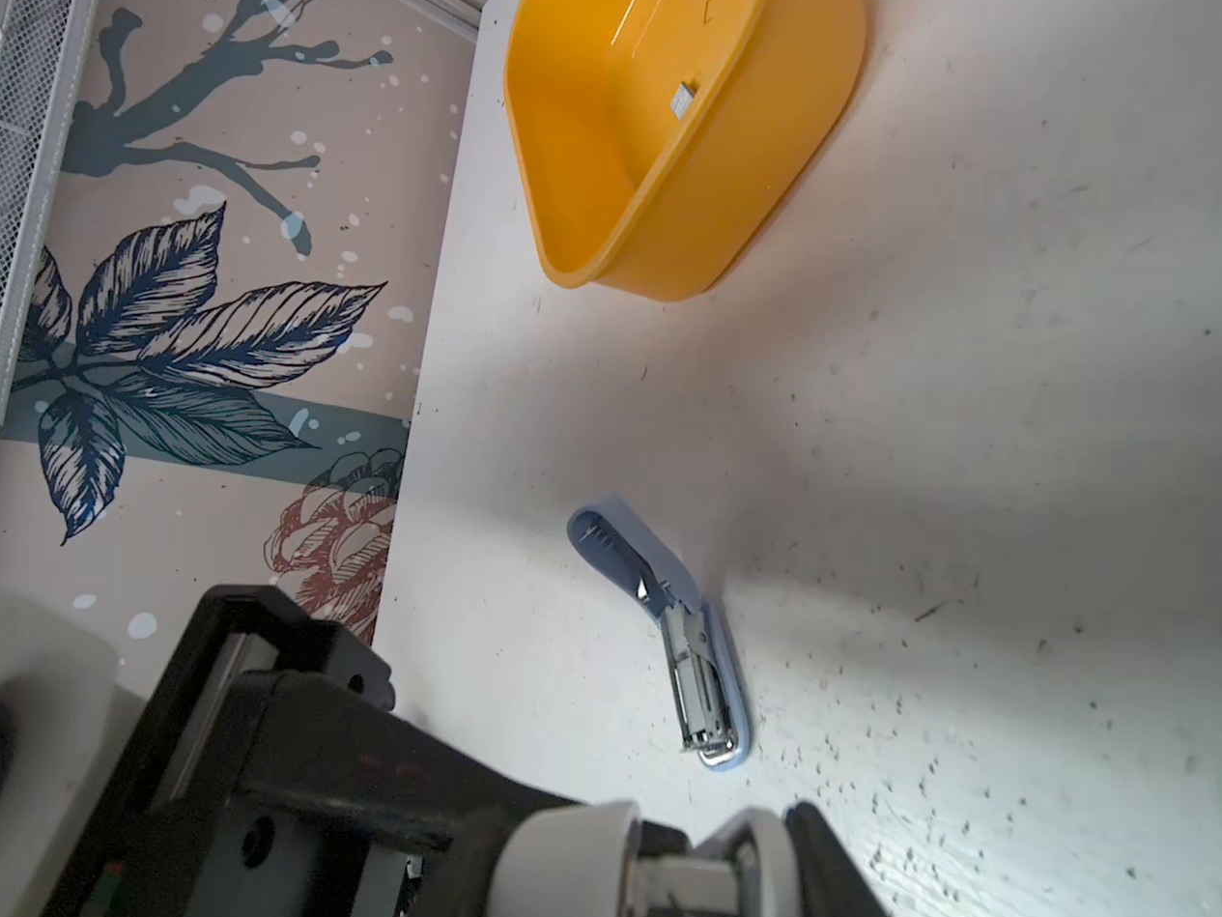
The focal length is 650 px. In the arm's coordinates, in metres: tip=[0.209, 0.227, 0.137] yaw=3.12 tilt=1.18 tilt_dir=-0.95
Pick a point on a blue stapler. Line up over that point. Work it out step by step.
Blue stapler: at (673, 637)
Spot straight below the gripper: (637, 837)
Error right in the picture: about -0.125 m, ignoring height (the point only appears right of the landing spot because of the viewpoint)
Error up in the picture: about 0.047 m
Picture right, in the arm's axes = (cos(yaw), sin(yaw)) = (cos(3.12), sin(3.12)) = (-1.000, 0.022)
Picture up, in the arm's axes = (-sin(yaw), cos(yaw)) = (-0.022, -1.000)
Move = error right * picture right + error up * picture up = -0.125 * (-1.000, 0.022) + 0.047 * (-0.022, -1.000) = (0.124, -0.050) m
Target = tip + move = (0.209, 0.227) + (0.124, -0.050) = (0.333, 0.177) m
Distance to move = sqrt(0.124^2 + (-0.050)^2) = 0.134 m
Lined up before moving (within 0.02 m)? 0.134 >= 0.02, so no
